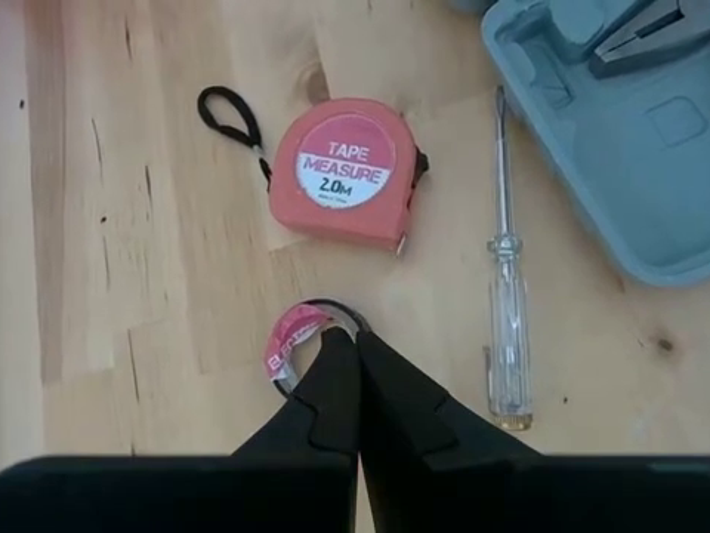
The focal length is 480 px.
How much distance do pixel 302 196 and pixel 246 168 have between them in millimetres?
48

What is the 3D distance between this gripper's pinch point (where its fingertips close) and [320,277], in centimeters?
10.0

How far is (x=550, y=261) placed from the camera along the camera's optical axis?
189 mm

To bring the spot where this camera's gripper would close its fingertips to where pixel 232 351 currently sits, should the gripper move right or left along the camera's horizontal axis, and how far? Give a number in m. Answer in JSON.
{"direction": "left", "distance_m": 0.056}

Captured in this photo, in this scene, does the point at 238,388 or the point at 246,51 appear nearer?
the point at 238,388

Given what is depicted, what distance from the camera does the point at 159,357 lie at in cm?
21.6

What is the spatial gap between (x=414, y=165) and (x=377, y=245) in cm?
3.5

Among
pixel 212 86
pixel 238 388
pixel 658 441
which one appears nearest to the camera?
pixel 658 441

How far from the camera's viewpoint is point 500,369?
182 mm

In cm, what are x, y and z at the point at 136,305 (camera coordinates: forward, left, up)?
(22.5, 10.6, -1.9)

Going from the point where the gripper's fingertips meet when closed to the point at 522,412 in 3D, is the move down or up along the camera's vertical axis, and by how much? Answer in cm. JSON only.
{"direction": "down", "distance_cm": 3.3}

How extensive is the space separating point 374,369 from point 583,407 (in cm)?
12.3

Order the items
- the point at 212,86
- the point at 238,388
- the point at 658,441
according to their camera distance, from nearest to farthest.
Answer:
1. the point at 658,441
2. the point at 238,388
3. the point at 212,86

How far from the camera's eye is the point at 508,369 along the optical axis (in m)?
0.181

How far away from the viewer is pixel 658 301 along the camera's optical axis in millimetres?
178

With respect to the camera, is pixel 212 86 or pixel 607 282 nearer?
pixel 607 282

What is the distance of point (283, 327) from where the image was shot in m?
0.192

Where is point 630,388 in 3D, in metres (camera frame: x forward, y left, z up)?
(0.174, -0.096, -0.043)

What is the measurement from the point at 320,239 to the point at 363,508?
11.0cm

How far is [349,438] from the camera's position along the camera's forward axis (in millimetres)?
60

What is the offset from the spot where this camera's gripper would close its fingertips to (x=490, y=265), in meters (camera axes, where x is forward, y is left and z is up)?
(0.083, -0.051, 0.020)

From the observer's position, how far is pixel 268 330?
0.680 feet

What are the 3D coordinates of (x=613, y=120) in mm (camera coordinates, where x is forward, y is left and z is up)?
(188, -97, 55)

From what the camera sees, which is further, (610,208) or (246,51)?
(246,51)

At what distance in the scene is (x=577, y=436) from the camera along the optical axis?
174 millimetres

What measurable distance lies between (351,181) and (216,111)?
94 millimetres

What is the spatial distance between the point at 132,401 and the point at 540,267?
0.612 feet
